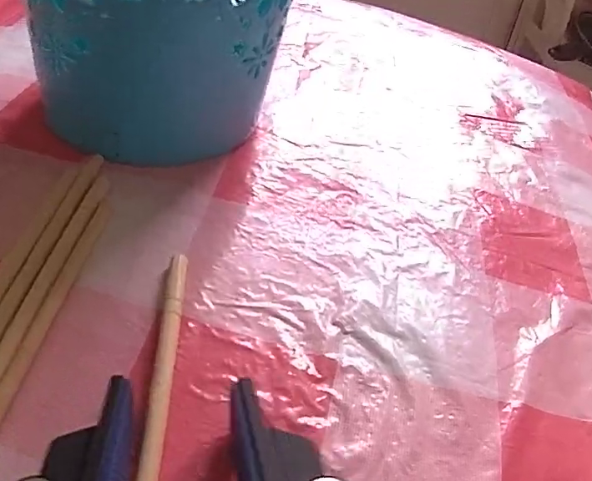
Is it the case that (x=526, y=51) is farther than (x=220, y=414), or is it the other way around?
(x=526, y=51)

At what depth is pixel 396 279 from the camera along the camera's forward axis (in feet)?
0.588

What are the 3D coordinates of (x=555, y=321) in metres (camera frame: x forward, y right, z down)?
(0.182, 0.104, 0.029)

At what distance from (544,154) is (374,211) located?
0.476 feet

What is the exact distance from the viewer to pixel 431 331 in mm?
165

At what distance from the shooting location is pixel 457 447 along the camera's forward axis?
13.5 cm

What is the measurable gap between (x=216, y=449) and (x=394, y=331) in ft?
0.229

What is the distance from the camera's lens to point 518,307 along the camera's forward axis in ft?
0.599

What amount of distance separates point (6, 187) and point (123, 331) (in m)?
0.081

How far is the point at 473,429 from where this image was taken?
0.461 feet

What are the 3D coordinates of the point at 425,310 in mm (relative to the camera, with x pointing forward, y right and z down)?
(172, 45, 23)

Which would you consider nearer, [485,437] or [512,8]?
[485,437]

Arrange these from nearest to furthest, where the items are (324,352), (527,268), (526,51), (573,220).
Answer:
(324,352) → (527,268) → (573,220) → (526,51)

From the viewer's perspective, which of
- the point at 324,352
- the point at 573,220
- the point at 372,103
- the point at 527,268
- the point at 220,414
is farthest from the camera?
the point at 372,103

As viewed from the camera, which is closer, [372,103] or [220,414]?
[220,414]

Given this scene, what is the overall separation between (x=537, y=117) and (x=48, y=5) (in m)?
0.297

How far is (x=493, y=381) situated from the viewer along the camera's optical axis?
0.508 feet

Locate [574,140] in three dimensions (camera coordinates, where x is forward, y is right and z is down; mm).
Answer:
(306, 191, -67)

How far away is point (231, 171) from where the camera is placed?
7.99 inches

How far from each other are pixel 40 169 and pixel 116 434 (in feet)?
0.430

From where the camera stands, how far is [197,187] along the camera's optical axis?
0.192 meters

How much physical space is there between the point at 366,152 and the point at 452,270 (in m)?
0.073

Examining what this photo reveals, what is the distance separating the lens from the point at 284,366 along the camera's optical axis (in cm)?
14.3
